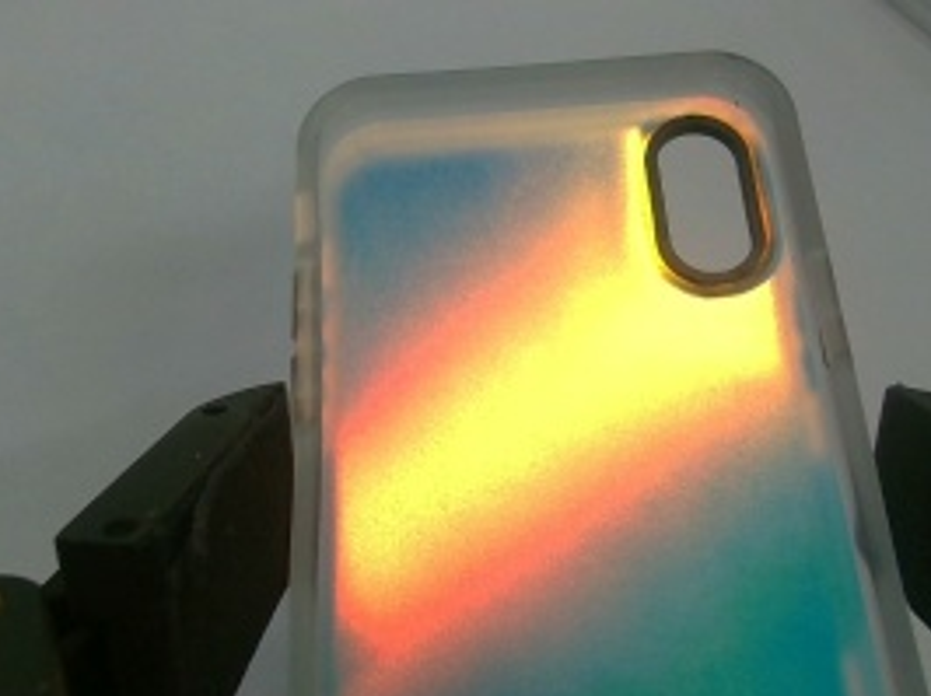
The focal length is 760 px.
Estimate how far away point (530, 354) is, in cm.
9.2
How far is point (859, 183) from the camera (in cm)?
23.5
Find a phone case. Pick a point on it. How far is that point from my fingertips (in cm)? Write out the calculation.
Where the fingertips would meet: pixel (572, 433), depth ~ 11.2 cm
Phone case: pixel (547, 578), depth ~ 8.3 cm
Ahead = object depth - fingertip depth = 8.3 - 11.2 = -2.9 cm
Right of the fingertips ~ -0.5 cm
Down from the fingertips ~ 1.5 cm
Straight-line distance = sqrt(ahead**2 + right**2 + down**2) = sqrt((-2.9)**2 + (-0.5)**2 + 1.5**2) = 3.3 cm
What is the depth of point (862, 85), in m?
0.26
